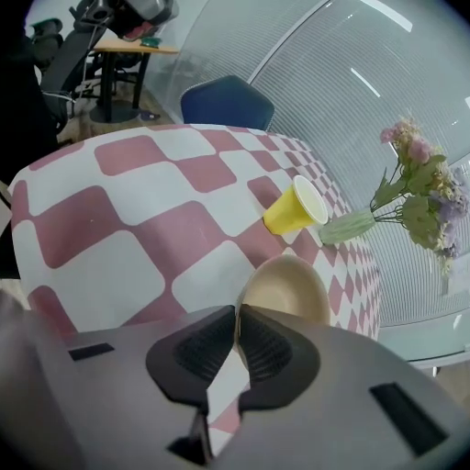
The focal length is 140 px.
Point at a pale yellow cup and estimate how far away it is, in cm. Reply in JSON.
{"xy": [300, 207], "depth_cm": 16.0}
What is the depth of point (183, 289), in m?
0.129
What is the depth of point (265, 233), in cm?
21.5
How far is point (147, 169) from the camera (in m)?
0.147
